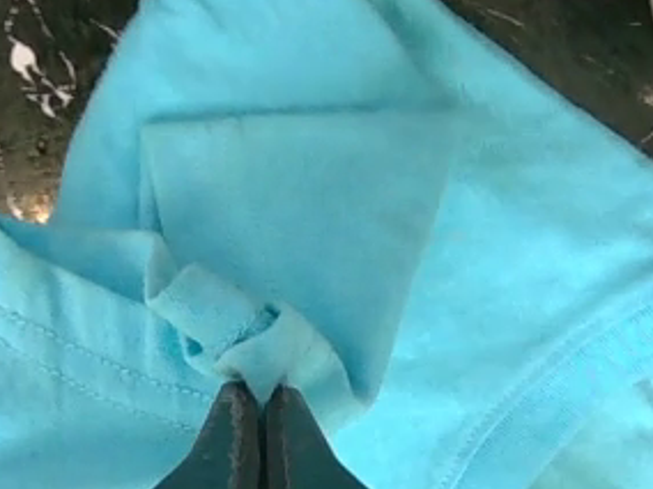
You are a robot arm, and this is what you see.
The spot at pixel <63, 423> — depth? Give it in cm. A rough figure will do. about 17 cm
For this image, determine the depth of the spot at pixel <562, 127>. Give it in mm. about 208 mm
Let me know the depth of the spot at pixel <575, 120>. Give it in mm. about 209 mm
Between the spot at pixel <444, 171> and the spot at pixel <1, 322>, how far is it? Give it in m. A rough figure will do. about 0.10 m
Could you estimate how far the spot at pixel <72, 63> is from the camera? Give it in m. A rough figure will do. about 0.21 m
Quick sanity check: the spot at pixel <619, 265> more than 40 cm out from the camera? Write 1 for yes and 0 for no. 0
